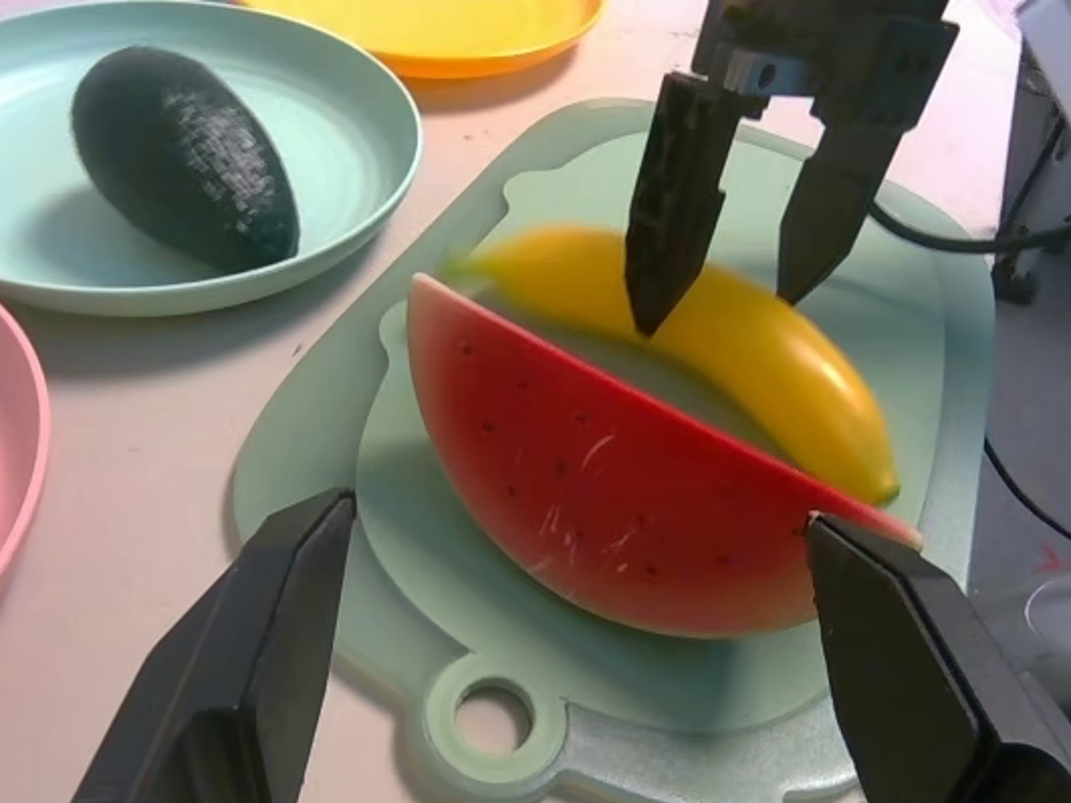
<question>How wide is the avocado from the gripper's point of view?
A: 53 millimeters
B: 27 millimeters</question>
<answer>A: 53 millimeters</answer>
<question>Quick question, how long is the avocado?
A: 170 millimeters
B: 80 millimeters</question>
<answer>B: 80 millimeters</answer>
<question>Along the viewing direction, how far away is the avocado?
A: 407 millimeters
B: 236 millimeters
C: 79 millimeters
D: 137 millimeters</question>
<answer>B: 236 millimeters</answer>
